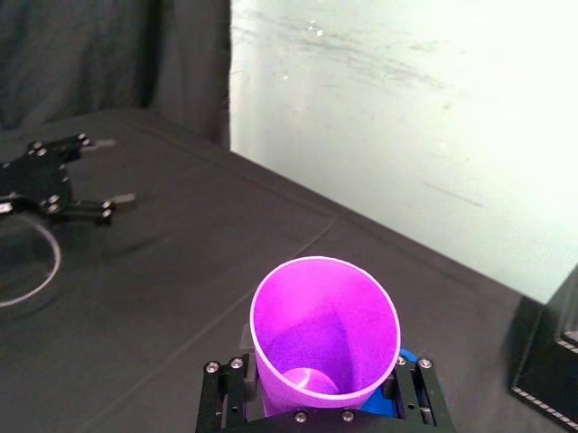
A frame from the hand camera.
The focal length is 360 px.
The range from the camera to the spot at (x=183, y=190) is 21.7 inches.
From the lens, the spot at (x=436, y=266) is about 18.0 inches away.
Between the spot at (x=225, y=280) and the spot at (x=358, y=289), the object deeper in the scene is the spot at (x=225, y=280).
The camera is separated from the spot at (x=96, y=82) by 28.9 inches.
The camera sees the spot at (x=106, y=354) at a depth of 12.8 inches.
